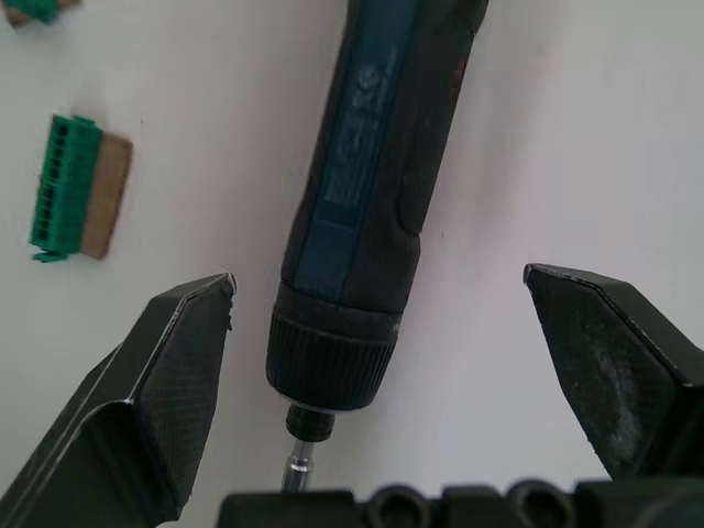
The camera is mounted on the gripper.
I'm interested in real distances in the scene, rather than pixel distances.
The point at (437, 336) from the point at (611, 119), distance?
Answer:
3.4 in.
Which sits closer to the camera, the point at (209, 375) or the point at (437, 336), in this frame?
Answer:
The point at (209, 375).
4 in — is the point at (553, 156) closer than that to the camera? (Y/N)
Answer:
N.
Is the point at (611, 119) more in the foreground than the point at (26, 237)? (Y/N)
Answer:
Y.
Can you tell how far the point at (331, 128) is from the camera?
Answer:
4.1 in.
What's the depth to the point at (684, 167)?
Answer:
5.2 in.
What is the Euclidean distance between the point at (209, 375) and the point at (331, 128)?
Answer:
2.5 in.
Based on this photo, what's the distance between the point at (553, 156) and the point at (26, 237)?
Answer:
7.4 in.
